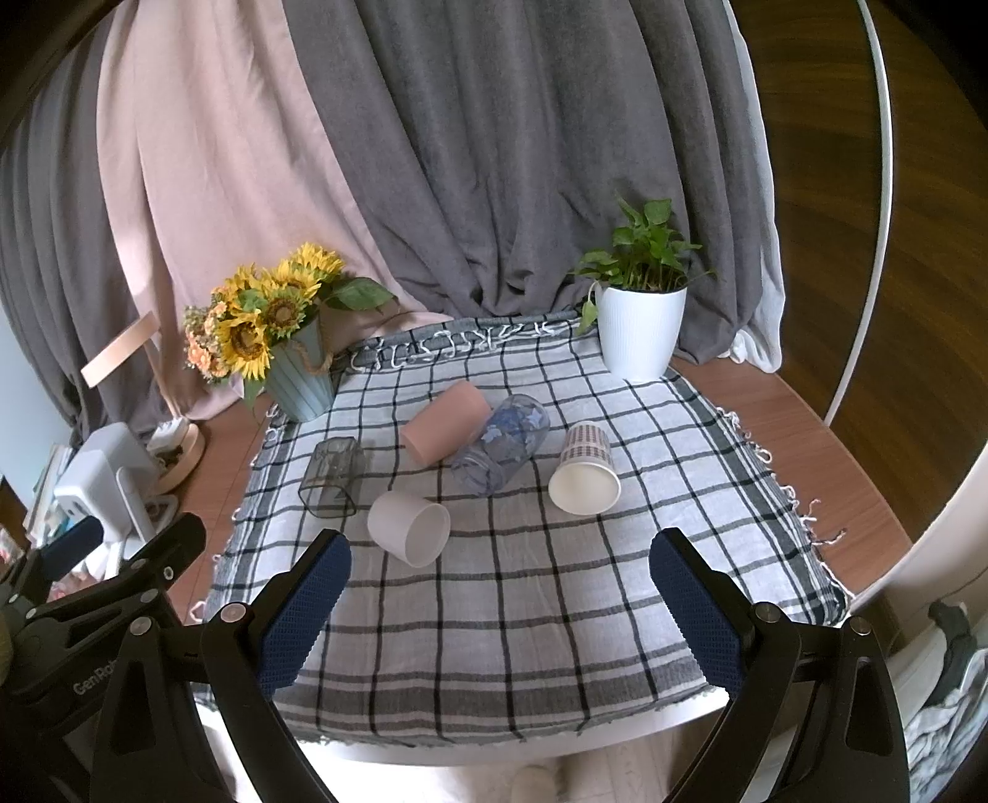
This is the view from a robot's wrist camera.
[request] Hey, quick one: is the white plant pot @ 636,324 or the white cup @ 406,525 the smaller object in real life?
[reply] the white cup
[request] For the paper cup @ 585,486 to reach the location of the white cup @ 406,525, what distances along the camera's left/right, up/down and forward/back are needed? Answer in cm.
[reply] left by 17.2 centimeters / down by 3.0 centimeters / back by 4.2 centimeters
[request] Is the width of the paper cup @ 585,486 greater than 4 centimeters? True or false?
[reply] true
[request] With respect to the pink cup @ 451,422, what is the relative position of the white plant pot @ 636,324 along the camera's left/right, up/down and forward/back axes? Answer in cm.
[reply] right by 25.0 centimeters / up by 13.6 centimeters / forward by 2.8 centimeters
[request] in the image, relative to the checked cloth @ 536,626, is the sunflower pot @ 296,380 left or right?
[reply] left
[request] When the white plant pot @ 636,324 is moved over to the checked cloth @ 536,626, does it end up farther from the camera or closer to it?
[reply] closer
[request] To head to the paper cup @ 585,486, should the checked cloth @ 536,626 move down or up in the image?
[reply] up
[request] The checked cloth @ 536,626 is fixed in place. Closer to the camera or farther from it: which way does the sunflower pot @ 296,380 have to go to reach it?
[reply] closer
